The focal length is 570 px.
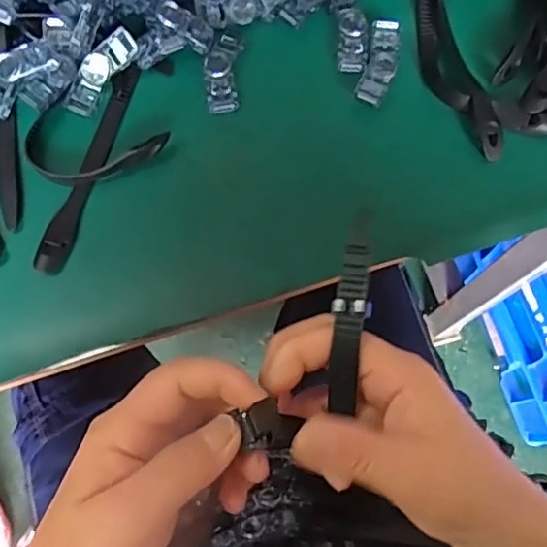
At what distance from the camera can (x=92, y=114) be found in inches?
14.47

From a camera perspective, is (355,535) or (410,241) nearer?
(410,241)

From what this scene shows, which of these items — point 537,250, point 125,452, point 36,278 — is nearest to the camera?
point 125,452

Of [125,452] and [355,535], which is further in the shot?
[355,535]

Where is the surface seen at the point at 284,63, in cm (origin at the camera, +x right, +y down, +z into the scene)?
(0.7, -13.9, 38.0)

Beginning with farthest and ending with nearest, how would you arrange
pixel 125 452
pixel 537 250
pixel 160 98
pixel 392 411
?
pixel 537 250 → pixel 160 98 → pixel 392 411 → pixel 125 452

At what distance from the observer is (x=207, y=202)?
36.0cm

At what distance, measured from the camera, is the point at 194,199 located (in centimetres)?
35.9

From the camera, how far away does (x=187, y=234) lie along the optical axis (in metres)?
0.356

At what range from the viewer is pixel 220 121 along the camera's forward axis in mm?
369

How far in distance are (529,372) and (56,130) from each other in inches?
33.67

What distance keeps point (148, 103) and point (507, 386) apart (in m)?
0.930

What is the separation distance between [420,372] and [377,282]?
0.857ft

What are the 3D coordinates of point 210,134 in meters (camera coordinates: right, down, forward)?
(-0.040, -0.089, 0.368)

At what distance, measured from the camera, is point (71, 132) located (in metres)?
0.366

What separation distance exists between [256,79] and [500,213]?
176 mm

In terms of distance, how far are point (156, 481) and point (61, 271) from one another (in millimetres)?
170

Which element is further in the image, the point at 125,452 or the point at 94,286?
the point at 94,286

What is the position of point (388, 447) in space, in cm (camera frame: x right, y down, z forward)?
(4.5, 6.8, 22.3)

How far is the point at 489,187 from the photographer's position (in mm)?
346

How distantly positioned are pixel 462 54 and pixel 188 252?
0.220 m

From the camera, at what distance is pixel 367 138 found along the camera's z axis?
363 mm

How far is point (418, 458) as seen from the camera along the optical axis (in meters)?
0.225
